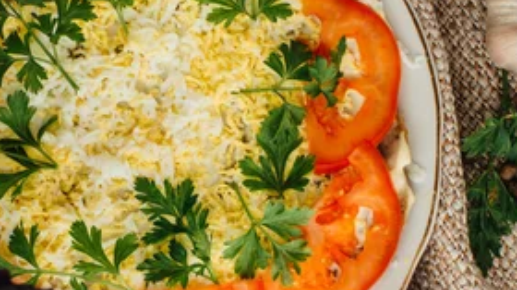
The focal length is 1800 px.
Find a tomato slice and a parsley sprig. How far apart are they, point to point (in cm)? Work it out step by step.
Tomato slice: at (366, 84), depth ~ 68.1 cm
Parsley sprig: at (490, 185), depth ~ 73.6 cm
Gap in the image plane ~ 6.7 cm
Depth gap = 73.6 - 68.1 = 5.5 cm
Straight-line distance = sqrt(gap in the image plane**2 + depth gap**2) = sqrt(6.7**2 + 5.5**2) = 8.7 cm
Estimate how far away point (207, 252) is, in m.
0.66
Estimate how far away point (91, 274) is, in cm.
65.9
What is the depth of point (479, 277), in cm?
72.8
